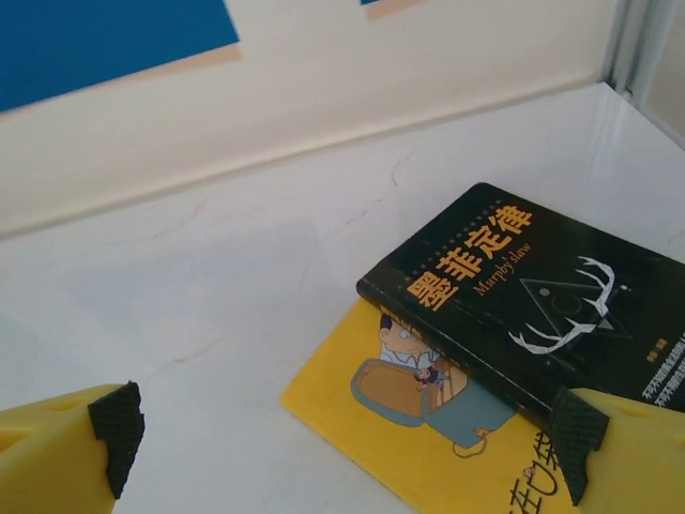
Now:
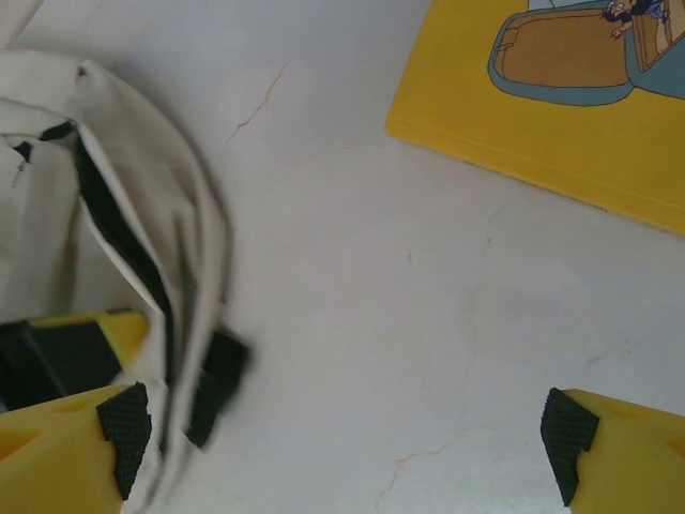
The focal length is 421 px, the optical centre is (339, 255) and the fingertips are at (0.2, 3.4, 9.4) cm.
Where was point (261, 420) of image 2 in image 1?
out of view
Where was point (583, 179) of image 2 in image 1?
[389, 471]
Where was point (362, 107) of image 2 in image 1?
[269, 380]
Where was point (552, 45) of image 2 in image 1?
[387, 382]
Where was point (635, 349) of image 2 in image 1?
out of view
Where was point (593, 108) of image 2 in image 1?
[401, 427]
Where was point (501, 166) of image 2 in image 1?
[345, 448]
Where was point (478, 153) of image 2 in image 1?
[333, 434]
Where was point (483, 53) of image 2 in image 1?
[350, 373]
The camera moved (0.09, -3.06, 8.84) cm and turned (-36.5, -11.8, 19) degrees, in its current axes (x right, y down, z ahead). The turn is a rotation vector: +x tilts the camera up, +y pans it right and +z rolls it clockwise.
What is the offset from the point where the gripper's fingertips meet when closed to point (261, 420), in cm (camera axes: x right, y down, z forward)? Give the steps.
In image 1: out of view, so can't triangulate
Depth ≈ 24.9 cm
Right of the camera = (x - centre x) * depth / focal length = (261 - 339) * 24.9 / 421 = -4.6 cm
Down from the camera = (y - centre y) * depth / focal length = (420 - 255) * 24.9 / 421 = 9.8 cm
From the fingertips = (right, down, depth) - fingertips = (-4.6, 9.8, 24.9) - (0.2, 3.4, 9.4) = (-4.8, 6.4, 15.5) cm
Is that point where the fingertips would close? no
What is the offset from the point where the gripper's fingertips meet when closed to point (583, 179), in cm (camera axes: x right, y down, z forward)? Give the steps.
In image 1: (389, 471)
Lens distortion: small
With the camera's turn undone = (389, 471) rotated by (36.5, 11.8, -19) degrees = (495, 152)
Disparity in x = 495 - 583 = -88 px
Pixels from centre = 495 - 339 = 156 px
Depth = (focal length * move right - pixels from centre * move ahead) / disparity = (421 * 0.09 - 156 * 8.84) / (-88) = (37.89 - 1379.04) / (-88) = -1341.15 / (-88) = 15.2 cm
Right of the camera = (x - centre x) * depth / focal length = (583 - 339) * 15.2 / 421 = 8.8 cm
Down from the camera = (y - centre y) * depth / focal length = (179 - 255) * 15.2 / 421 = -2.7 cm
From the fingertips = (right, down, depth) - fingertips = (8.8, -2.7, 15.2) - (0.2, 3.4, 9.4) = (8.6, -6.1, 5.8) cm
Is that point where the fingertips would close? no
